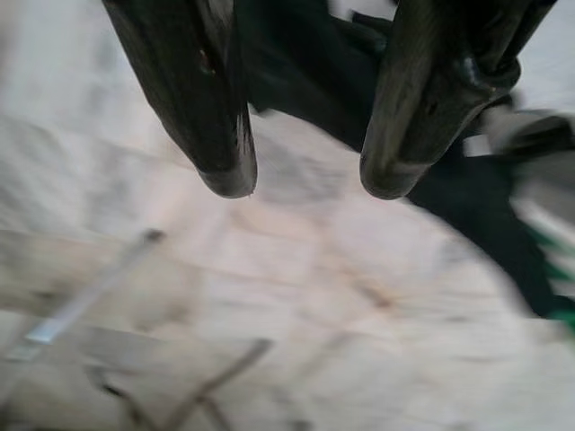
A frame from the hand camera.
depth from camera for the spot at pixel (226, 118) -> 6.5 cm
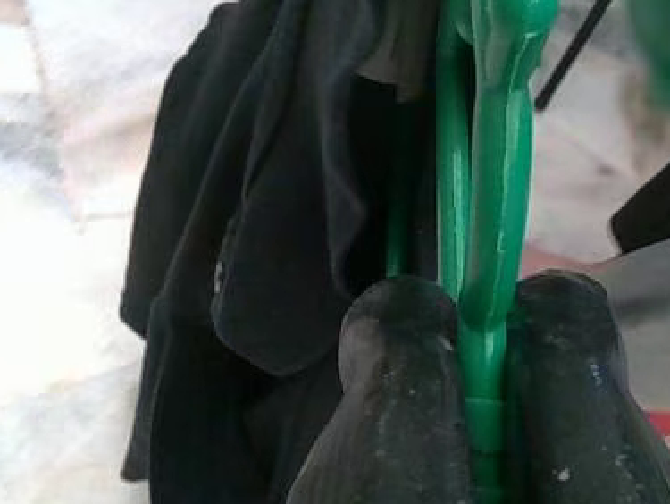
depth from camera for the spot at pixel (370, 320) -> 7.9 cm
